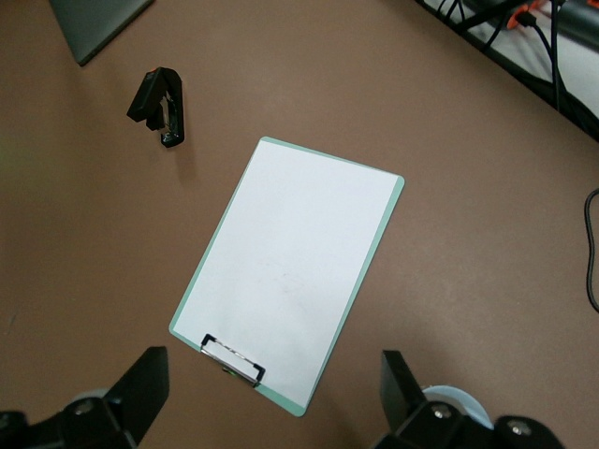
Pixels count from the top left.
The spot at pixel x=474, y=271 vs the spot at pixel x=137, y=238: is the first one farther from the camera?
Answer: no
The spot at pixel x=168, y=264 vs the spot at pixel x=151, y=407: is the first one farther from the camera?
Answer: yes
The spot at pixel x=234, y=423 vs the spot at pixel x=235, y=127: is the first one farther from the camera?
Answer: no
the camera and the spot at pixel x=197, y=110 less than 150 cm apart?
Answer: yes
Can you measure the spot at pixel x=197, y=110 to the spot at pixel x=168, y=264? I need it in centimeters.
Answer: 25.8 cm
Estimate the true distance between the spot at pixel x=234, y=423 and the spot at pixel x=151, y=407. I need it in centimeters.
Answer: 34.8 cm
